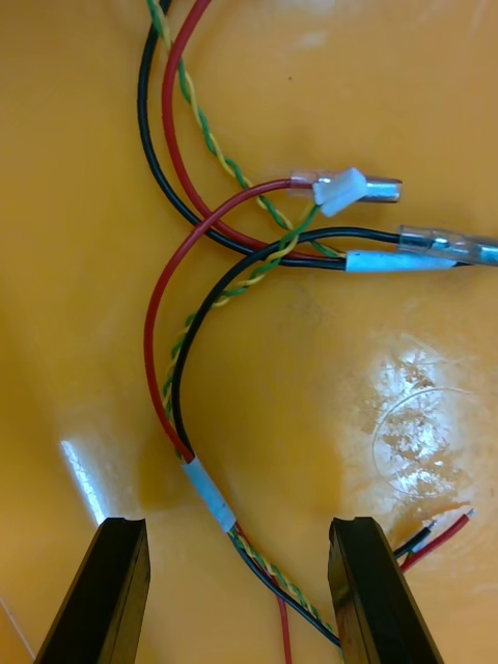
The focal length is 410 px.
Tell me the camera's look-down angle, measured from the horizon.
~72 degrees
